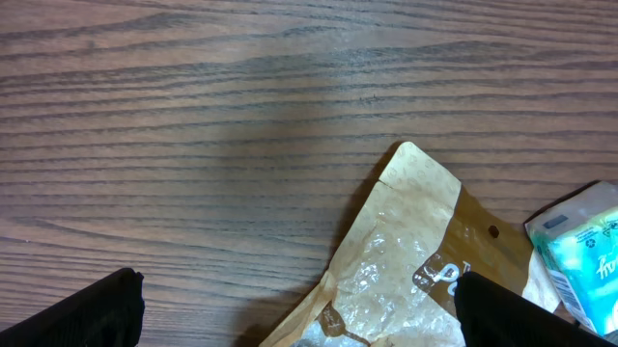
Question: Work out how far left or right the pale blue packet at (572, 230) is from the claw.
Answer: Right: 14.1 cm

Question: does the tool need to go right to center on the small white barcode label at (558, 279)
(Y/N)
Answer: Y

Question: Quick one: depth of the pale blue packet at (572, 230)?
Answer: ~16.4 cm

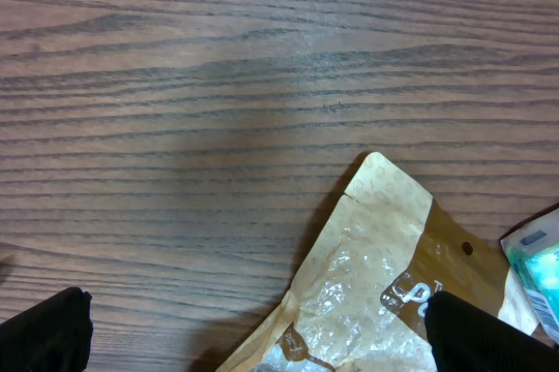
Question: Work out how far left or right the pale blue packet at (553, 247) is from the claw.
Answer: Right: 14.1 cm

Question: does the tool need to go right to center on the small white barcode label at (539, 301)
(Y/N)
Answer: Y

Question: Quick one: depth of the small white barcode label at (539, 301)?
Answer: ~17.9 cm

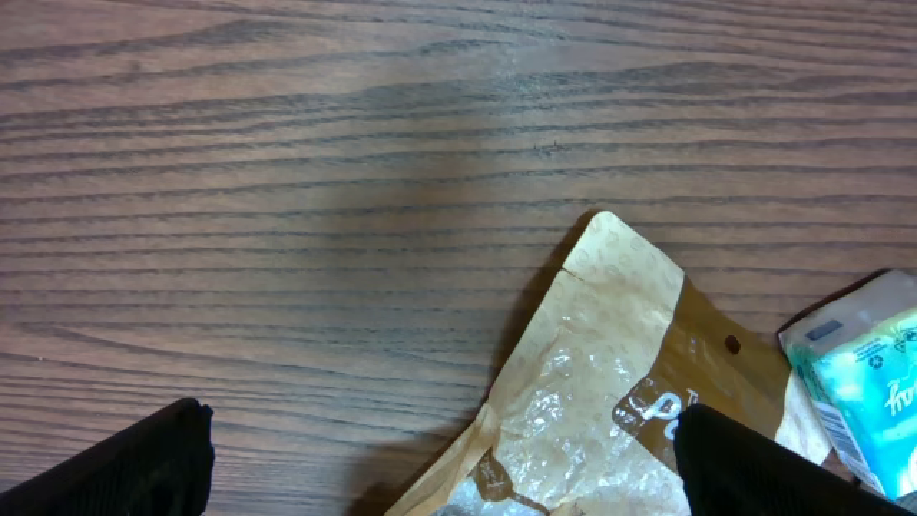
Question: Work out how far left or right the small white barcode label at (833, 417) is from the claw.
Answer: Right: 14.7 cm

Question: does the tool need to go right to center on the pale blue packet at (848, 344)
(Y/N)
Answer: Y

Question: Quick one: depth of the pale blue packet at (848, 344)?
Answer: ~16.4 cm

